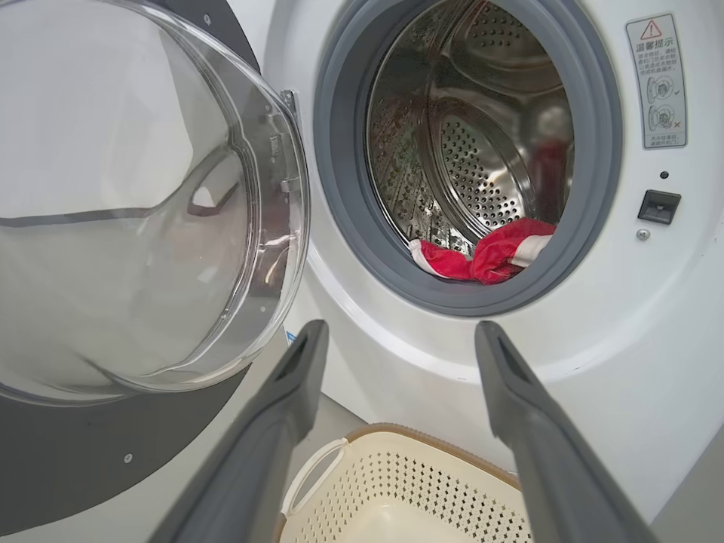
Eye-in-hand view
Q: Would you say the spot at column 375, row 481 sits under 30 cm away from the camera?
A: no
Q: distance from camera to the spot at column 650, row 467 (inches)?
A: Maybe 12.2 in.
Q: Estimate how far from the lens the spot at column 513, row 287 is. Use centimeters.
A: Depth: 36.4 cm.
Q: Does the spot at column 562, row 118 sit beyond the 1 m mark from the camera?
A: no
